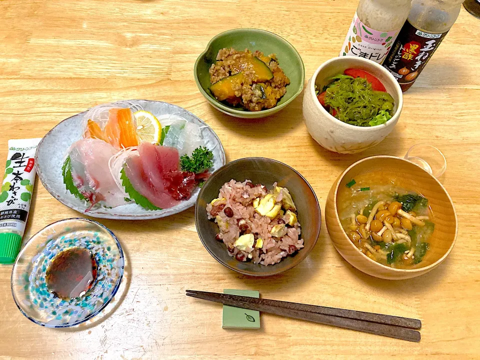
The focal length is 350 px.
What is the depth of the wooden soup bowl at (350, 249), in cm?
35.0
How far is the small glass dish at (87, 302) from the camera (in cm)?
36.4
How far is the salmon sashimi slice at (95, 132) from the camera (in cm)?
41.5
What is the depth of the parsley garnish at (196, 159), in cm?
40.2
